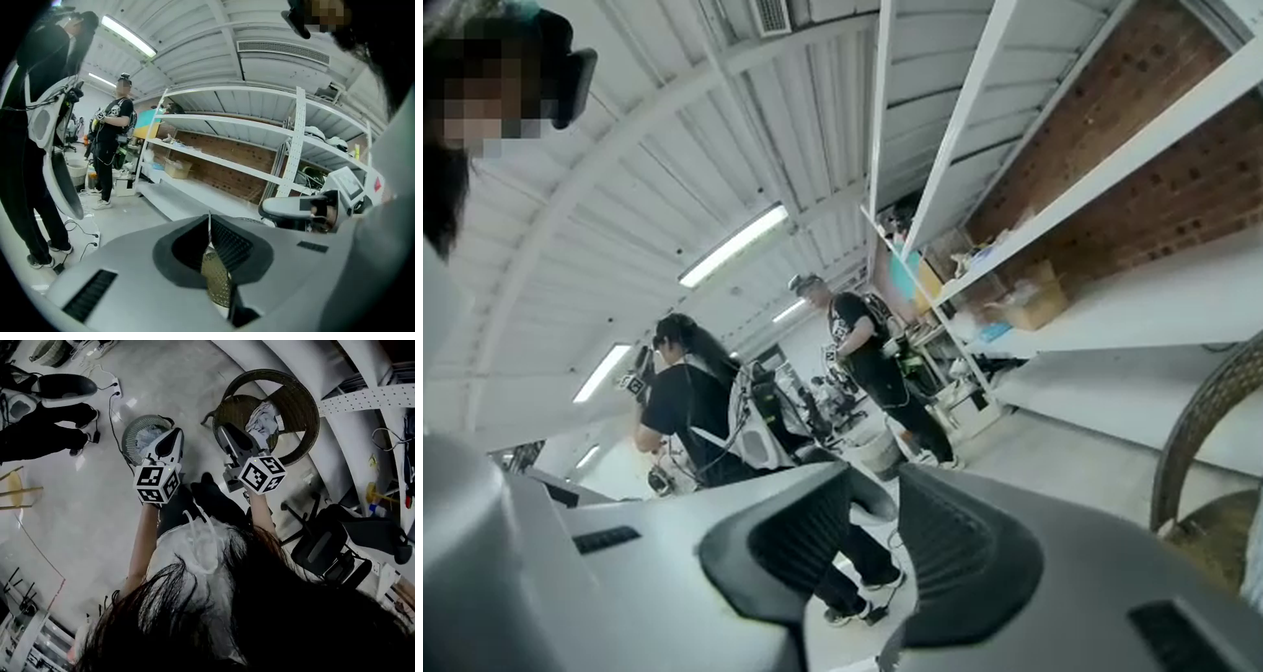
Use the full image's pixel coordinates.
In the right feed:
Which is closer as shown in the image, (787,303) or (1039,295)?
(1039,295)

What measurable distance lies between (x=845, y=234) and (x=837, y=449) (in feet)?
11.816

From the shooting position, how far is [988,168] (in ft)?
3.480

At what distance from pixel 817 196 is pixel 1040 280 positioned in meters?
2.753

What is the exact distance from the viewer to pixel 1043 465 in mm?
908

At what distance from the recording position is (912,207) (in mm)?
1509

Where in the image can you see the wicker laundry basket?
(1185, 436)

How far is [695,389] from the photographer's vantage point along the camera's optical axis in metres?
0.845

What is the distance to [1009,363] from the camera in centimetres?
224.0

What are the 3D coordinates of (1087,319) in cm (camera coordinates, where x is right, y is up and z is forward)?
(96.3, 8.2, 70.5)

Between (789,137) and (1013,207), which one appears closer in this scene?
(1013,207)

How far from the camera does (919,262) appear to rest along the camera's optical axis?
1882mm

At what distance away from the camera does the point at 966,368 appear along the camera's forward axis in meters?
2.412

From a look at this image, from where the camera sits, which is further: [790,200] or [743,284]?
[743,284]

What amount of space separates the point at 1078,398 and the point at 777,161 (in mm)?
2961

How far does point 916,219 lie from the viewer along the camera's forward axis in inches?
50.08

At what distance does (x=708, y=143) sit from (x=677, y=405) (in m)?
1.911

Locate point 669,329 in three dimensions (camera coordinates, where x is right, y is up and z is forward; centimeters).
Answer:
(-70.5, 2.9, 92.0)
